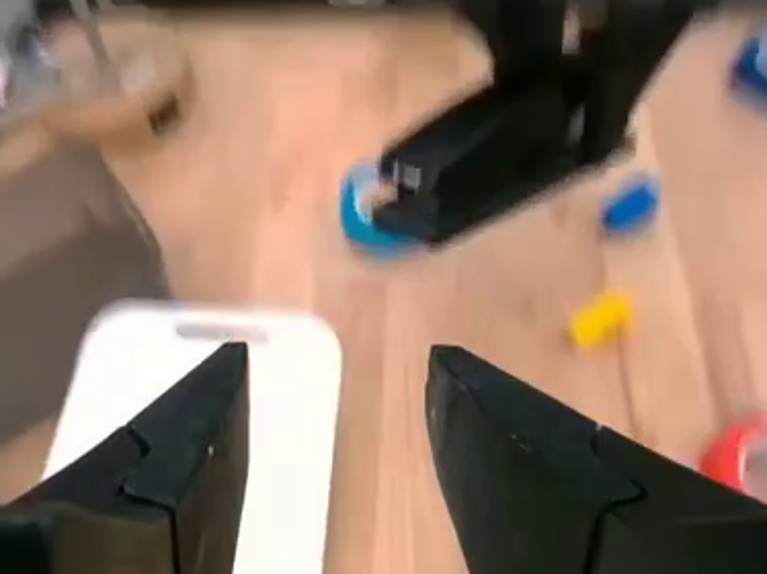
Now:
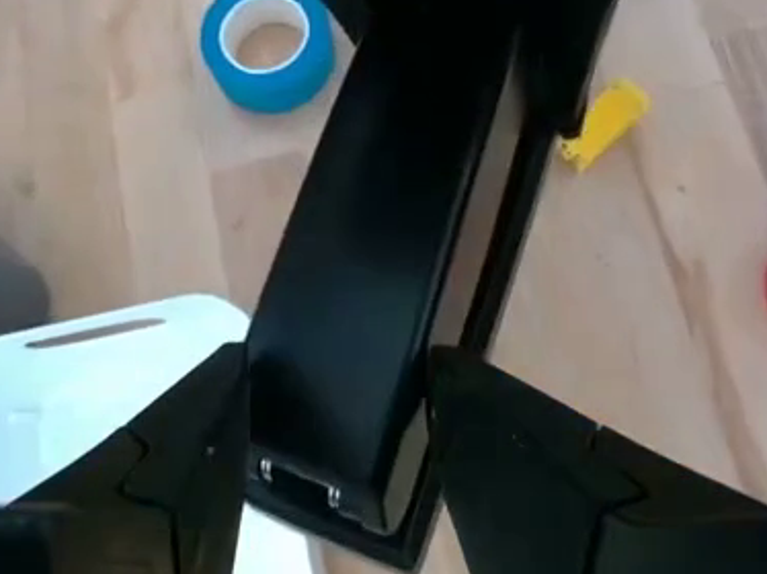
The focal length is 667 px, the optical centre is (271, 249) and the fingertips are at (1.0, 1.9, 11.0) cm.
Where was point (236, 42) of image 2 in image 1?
[360, 203]
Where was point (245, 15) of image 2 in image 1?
[368, 190]
